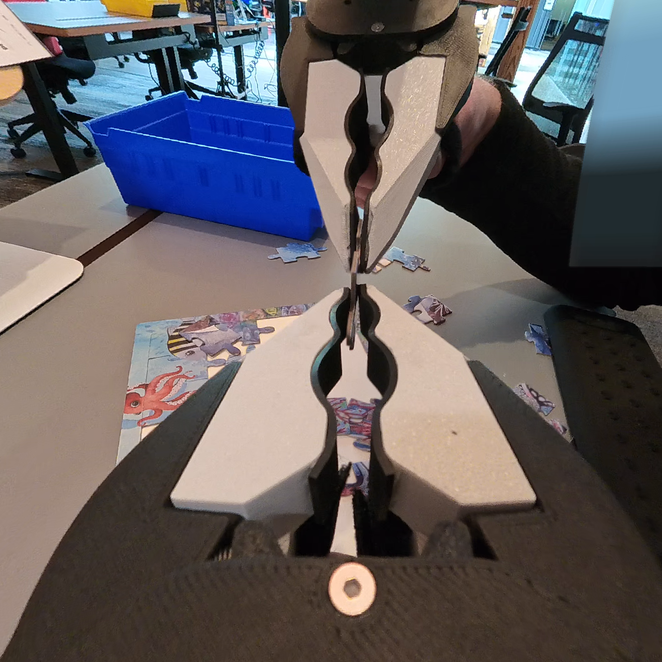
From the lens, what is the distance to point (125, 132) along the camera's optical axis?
449 millimetres

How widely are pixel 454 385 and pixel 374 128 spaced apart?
163mm

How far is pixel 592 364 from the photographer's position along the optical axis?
1.076 feet

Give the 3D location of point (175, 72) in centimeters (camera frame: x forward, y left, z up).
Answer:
(270.0, 107.2, 181.2)

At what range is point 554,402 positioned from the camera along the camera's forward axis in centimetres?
32.0

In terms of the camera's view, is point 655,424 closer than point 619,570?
No

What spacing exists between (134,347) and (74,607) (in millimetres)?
320

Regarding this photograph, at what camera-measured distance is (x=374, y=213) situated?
14.8 centimetres

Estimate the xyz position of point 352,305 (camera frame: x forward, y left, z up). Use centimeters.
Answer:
(12.7, -0.8, 0.9)

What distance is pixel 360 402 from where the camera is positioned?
309mm

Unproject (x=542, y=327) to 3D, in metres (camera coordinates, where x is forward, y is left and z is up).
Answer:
(0.391, -0.231, 0.004)

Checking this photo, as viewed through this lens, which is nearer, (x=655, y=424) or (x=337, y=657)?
(x=337, y=657)

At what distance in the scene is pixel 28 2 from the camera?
7.090 ft

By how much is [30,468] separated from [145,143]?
363 mm

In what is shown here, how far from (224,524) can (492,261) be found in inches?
19.72

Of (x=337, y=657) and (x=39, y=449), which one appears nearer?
(x=337, y=657)

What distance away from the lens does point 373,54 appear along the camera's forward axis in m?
0.18

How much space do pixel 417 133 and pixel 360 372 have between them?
0.711 feet

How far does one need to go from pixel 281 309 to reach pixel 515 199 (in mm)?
239

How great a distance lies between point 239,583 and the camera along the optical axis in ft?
0.17

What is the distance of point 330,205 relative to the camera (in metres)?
0.16
